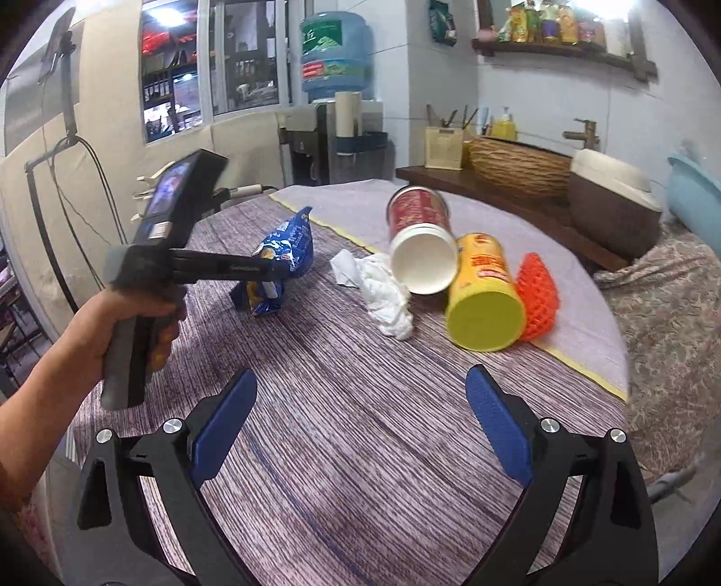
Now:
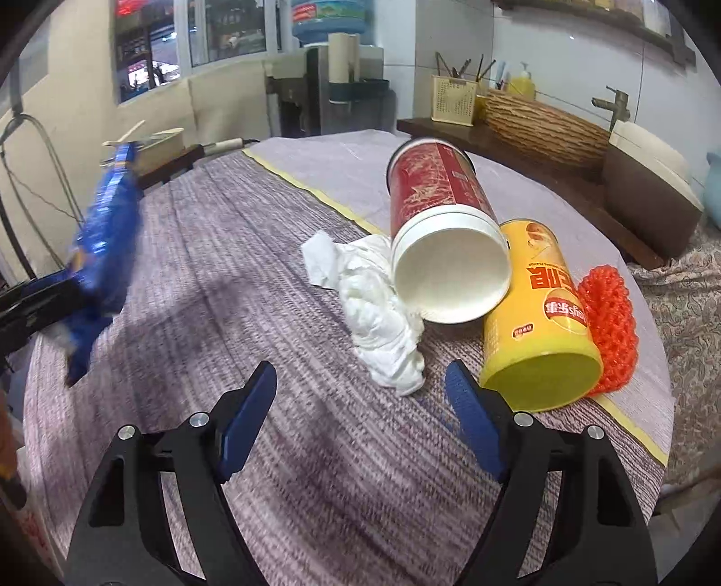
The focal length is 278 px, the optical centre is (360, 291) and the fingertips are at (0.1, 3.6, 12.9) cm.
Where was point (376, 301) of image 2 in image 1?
[381, 279]
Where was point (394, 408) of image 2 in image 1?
[395, 348]
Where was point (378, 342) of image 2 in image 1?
[383, 303]
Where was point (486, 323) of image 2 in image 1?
[448, 293]
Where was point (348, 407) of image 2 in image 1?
[366, 348]
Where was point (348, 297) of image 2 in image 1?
[365, 278]
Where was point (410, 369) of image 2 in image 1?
[403, 318]
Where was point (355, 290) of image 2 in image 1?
[369, 274]
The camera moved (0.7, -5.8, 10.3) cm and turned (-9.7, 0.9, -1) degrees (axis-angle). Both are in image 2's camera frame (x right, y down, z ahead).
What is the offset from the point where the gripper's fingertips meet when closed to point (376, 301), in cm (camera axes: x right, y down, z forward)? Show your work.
In image 1: (381, 279)
Lens distortion: small
With the camera's turn undone = (381, 279) rotated by (9.7, -0.9, 1) degrees = (378, 231)
Parallax in y = 231 − 301 = -70 px
Pixels from centre = 231 − 291 = -60 px
Depth = (focal length × move down − pixels from centre × move ahead) / parallax = (278 × (-5.8) − (-60) × 10.3) / (-70) = (-1612.4 − (-618)) / (-70) = -994.4 / (-70) = 14.2 cm
Right of the camera = (x − centre x) × depth / focal length = (376 − 360) × 14.2 / 278 = 0.8 cm
Down from the camera = (y − centre y) × depth / focal length = (301 − 291) × 14.2 / 278 = 0.5 cm
From the fingertips = (right, down, depth) − fingertips = (0.8, 0.5, 14.2) − (0.1, 3.6, 12.9) = (0.7, -3.1, 1.3) cm
Is that point where the fingertips would close? no
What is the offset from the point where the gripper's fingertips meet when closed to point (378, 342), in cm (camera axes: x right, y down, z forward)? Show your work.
In image 1: (383, 303)
Lens distortion: small
With the camera's turn undone = (383, 303) rotated by (9.7, -0.9, 1) degrees = (379, 256)
Parallax in y = 256 − 342 = -86 px
Pixels from centre = 256 − 291 = -35 px
Depth = (focal length × move down − pixels from centre × move ahead) / parallax = (278 × (-5.8) − (-35) × 10.3) / (-86) = (-1612.4 − (-360.5)) / (-86) = -1251.9 / (-86) = 14.6 cm
Right of the camera = (x − centre x) × depth / focal length = (378 − 360) × 14.6 / 278 = 0.9 cm
Down from the camera = (y − centre y) × depth / focal length = (342 − 291) × 14.6 / 278 = 2.7 cm
From the fingertips = (right, down, depth) − fingertips = (0.9, 2.7, 14.6) − (0.1, 3.6, 12.9) = (0.8, -0.9, 1.7) cm
Is that point where the fingertips would close? no
